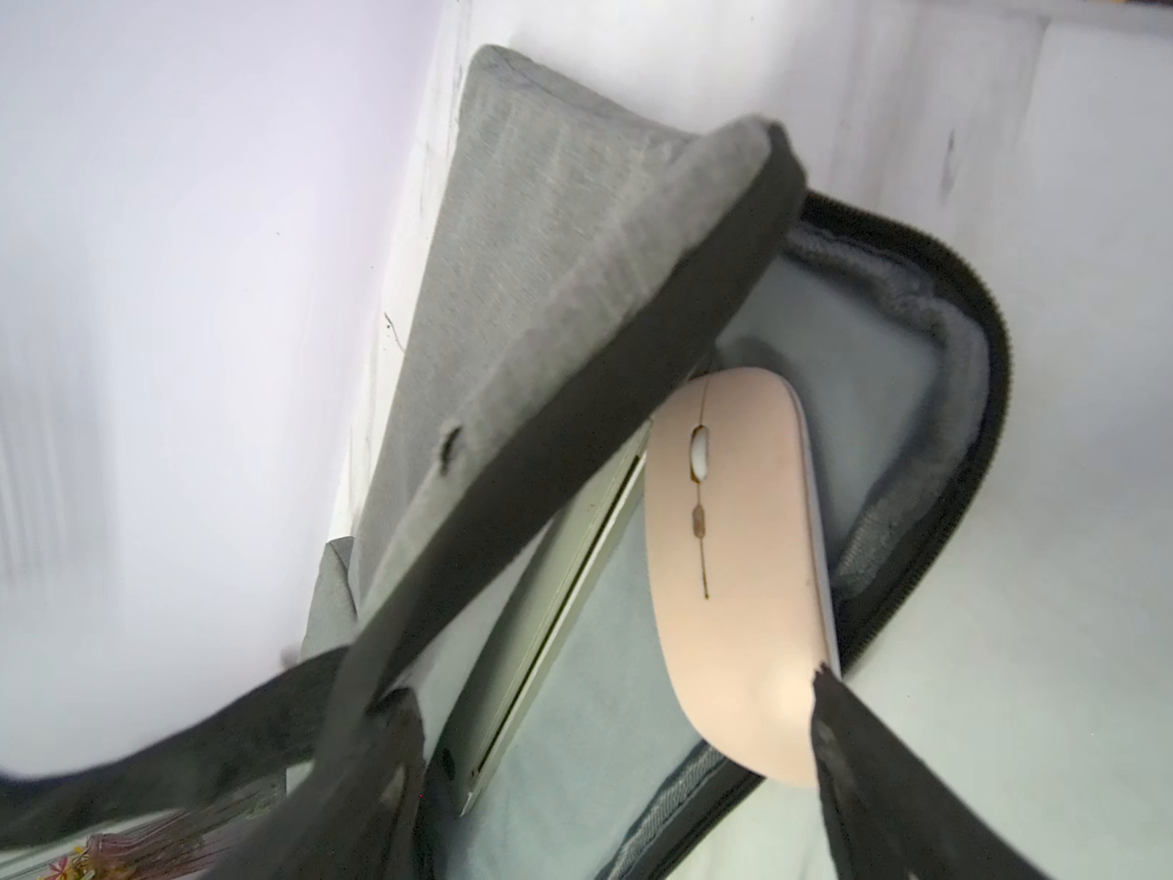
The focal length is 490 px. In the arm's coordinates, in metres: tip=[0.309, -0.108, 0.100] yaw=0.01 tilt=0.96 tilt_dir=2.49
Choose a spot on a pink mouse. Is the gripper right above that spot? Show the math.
Pink mouse: at (743, 565)
Where the gripper would land: (762, 651)
Error right in the image ≈ -0.005 m
Error up in the image ≈ 0.020 m
Image right, in the arm's axes = (cos(yaw), sin(yaw)) = (cos(0.01), sin(0.01)) = (1.000, 0.010)
Image up, in the arm's axes = (-sin(yaw), cos(yaw)) = (-0.010, 1.000)
Move = error right * image right + error up * image up = -0.005 * (1.000, 0.010) + 0.020 * (-0.010, 1.000) = (-0.005, 0.020) m
Goal = tip + move = (0.309, -0.108) + (-0.005, 0.020) = (0.304, -0.088) m
Length of the move = sqrt((-0.005)^2 + 0.020^2) = 0.021 m
Lined up (within 0.02 m)? 0.021 >= 0.02, so no
